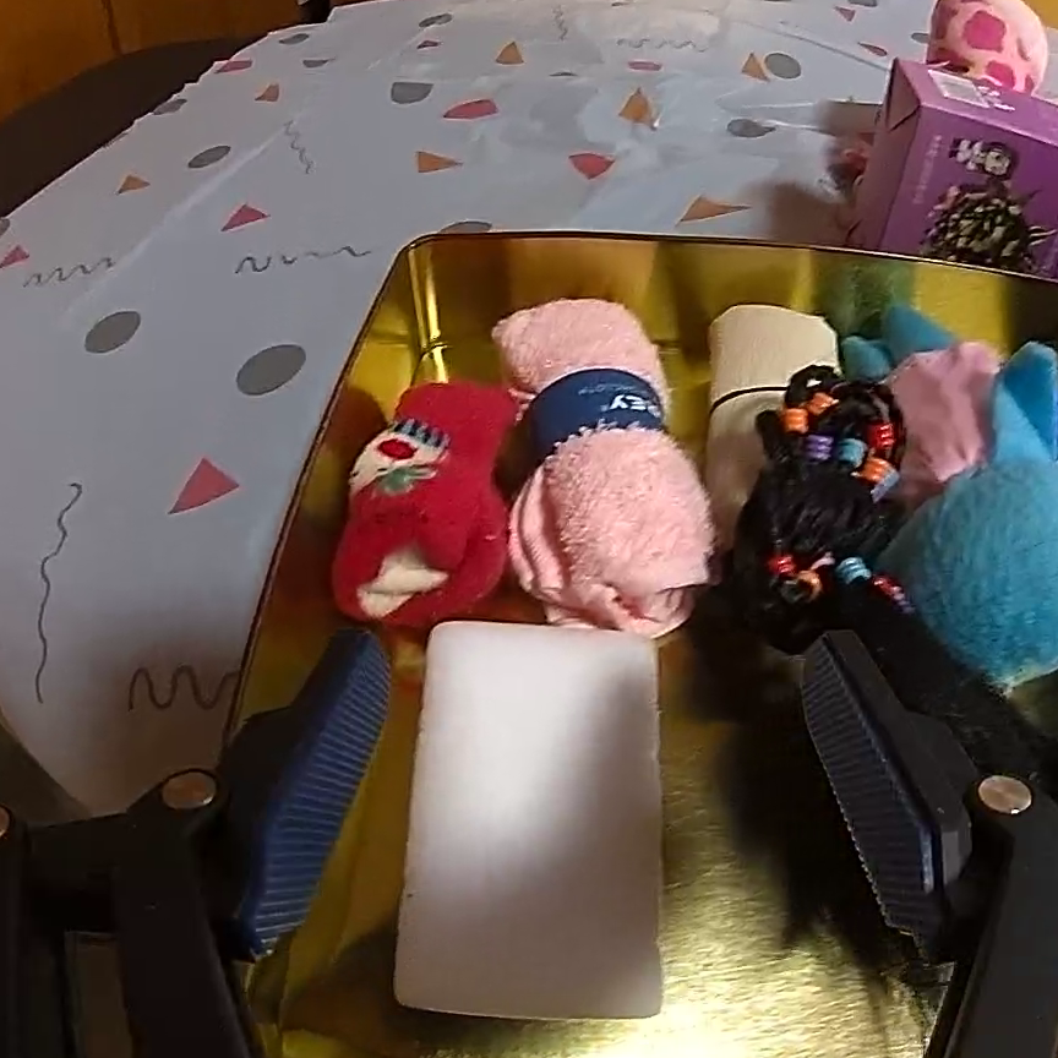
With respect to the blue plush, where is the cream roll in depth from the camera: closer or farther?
Farther
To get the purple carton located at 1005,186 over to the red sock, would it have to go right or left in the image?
Left
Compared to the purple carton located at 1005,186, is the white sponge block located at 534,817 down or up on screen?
Down
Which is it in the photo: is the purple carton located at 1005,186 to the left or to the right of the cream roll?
Right
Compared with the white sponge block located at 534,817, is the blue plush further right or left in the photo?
Right
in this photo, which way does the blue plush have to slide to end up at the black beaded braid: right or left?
Left
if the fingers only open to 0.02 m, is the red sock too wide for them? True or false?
True
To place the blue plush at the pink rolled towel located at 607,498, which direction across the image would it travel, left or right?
Left
